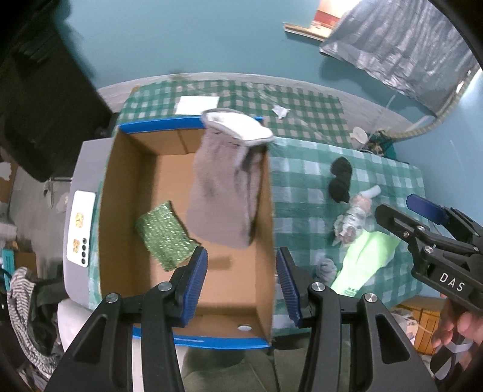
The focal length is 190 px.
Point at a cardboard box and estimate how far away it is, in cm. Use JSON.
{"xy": [193, 127], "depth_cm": 25.3}
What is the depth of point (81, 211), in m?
0.289
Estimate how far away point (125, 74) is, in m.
0.659
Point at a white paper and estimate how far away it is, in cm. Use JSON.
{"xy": [197, 103], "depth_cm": 75.7}
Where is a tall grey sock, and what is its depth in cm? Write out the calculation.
Position in the image: (226, 187)
Opposite edges: (193, 171), (260, 184)
Size in pixels = √((260 - 193)² + (184 - 171)²) = 68 px
True size ≈ 9.0 cm
Depth = focal length · true size / size in pixels = 190 · 9.0 / 68 = 25.1 cm
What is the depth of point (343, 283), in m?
0.304
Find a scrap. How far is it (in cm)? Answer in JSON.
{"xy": [281, 111], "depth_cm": 75.8}
